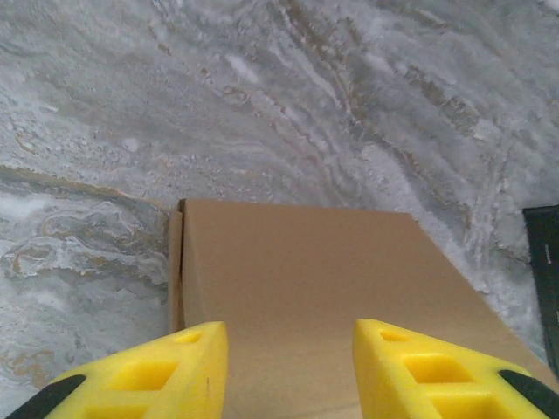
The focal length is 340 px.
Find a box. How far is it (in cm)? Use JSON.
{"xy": [288, 274], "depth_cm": 19.7}
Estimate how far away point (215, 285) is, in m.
0.17
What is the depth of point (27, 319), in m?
0.21
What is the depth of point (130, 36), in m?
0.26
